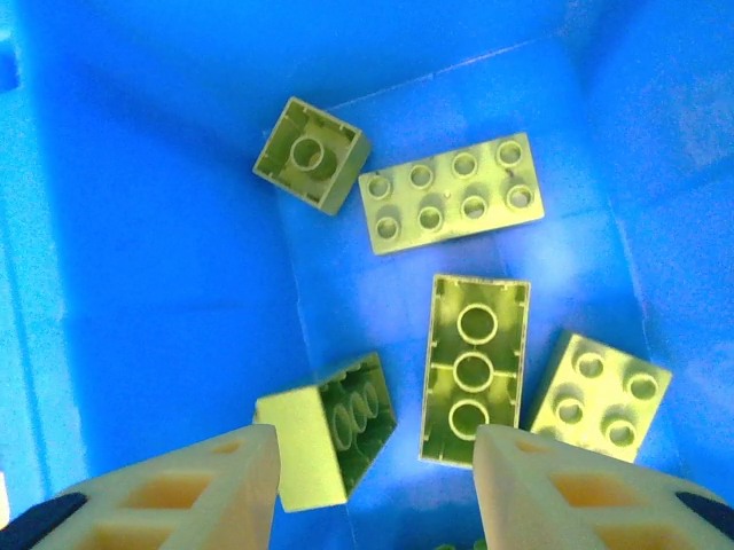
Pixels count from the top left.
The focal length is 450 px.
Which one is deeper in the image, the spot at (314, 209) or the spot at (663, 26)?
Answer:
the spot at (314, 209)
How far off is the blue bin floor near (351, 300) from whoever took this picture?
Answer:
18.1 cm
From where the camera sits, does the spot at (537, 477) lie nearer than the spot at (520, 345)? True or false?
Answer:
true
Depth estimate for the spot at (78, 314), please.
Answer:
8.6 cm
